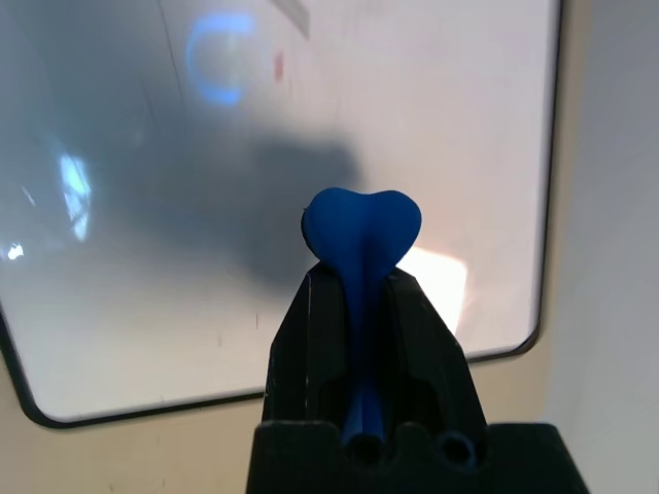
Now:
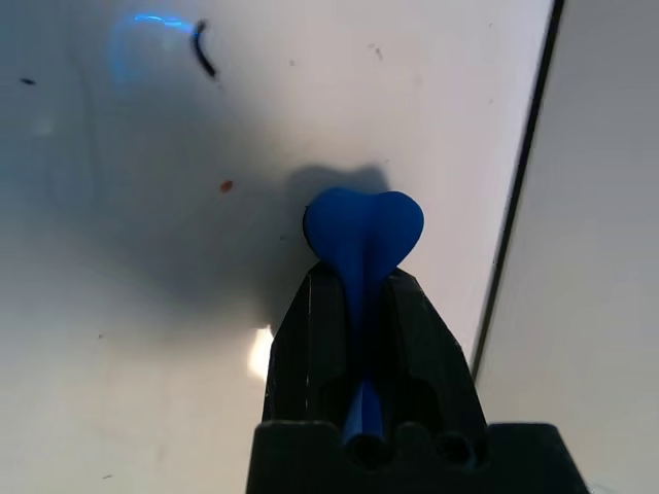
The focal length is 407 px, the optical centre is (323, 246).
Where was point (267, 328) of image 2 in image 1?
hidden
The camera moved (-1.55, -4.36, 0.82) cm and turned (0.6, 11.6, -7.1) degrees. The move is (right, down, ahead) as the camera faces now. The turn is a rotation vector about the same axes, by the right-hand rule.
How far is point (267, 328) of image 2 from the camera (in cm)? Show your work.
Same point in image 1: hidden, so can't triangulate
Depth ≈ 14.1 cm
